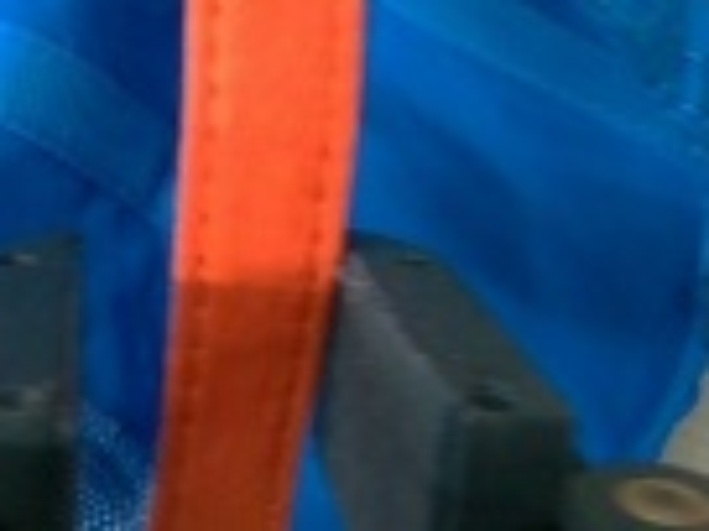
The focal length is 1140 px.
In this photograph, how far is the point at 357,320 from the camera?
89mm

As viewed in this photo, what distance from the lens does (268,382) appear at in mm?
93

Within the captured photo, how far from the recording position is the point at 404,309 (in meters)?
0.09

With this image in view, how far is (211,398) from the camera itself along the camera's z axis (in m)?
0.09

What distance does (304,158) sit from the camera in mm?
89

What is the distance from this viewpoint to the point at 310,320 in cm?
9.3
